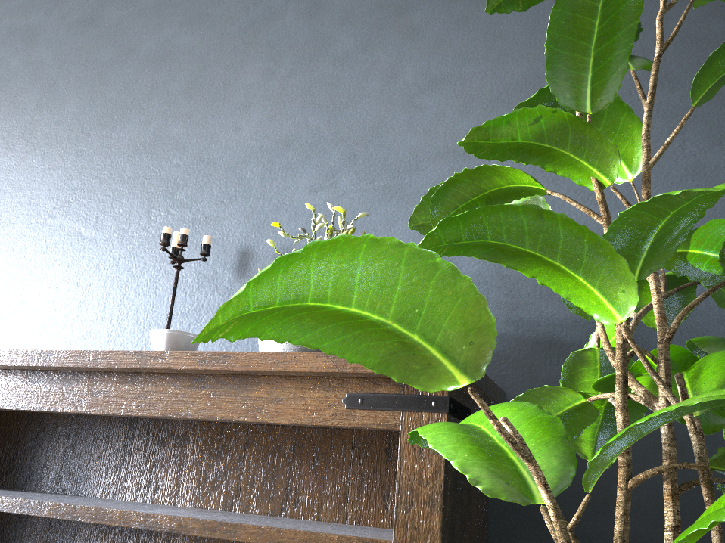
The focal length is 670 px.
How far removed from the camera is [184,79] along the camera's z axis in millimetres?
2316

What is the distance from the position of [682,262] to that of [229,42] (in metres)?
1.80

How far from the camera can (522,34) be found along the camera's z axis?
74.5 inches

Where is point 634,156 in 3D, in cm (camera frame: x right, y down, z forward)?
(48, -20, 119)

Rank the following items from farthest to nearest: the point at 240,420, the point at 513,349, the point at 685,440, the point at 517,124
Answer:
the point at 513,349 → the point at 685,440 → the point at 240,420 → the point at 517,124

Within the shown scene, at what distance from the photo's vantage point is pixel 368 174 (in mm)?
1927

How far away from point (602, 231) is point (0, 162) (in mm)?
2158

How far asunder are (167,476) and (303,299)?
1.48 m

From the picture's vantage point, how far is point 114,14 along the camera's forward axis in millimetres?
2559

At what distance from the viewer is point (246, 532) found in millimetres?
1297

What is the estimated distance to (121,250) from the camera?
2.17 metres

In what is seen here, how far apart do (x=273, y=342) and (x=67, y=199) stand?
127 cm

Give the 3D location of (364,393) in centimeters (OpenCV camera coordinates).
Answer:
(0, 23, 126)

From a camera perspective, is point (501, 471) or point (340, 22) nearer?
point (501, 471)

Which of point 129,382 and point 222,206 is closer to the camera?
point 129,382

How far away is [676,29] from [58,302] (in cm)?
195

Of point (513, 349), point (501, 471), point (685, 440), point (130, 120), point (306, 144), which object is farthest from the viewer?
point (130, 120)

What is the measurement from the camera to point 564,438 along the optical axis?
0.66 metres

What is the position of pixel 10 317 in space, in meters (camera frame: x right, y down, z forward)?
(-1.18, 0.15, 2.25)

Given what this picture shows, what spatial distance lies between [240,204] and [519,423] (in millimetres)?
1509

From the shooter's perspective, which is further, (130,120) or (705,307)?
(130,120)

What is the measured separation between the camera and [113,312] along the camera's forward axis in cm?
210

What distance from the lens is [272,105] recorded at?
214 centimetres
